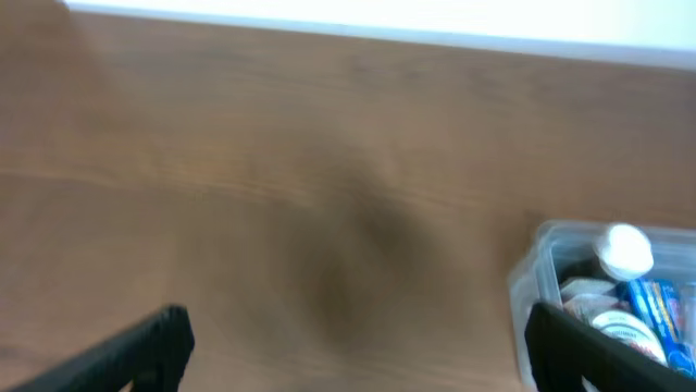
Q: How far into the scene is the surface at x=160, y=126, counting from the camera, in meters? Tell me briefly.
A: 0.479 m.
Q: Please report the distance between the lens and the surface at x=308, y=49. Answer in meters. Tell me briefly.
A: Somewhere near 0.573 m.
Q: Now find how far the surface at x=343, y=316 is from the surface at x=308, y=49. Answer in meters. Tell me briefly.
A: 0.427 m
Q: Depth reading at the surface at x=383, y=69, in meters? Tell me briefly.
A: 0.550 m, roughly.
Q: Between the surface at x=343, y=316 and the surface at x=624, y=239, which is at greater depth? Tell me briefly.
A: The surface at x=343, y=316 is farther.
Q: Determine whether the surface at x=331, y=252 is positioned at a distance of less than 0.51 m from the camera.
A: Yes
